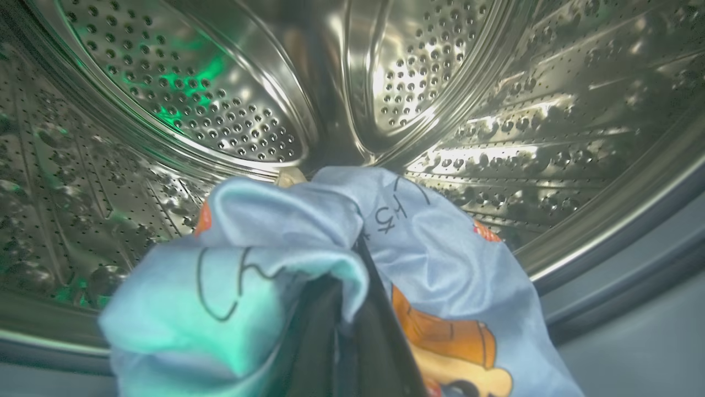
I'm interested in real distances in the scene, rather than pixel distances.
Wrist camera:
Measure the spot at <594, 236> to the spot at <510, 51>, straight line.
Straight line: 9.2 inches.
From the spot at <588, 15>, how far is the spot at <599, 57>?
The distance is about 1.5 inches.
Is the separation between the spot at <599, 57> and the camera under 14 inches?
Yes
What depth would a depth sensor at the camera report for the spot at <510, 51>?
The camera is 10.9 inches from the spot at <510, 51>.
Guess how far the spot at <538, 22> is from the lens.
Around 9.9 inches.
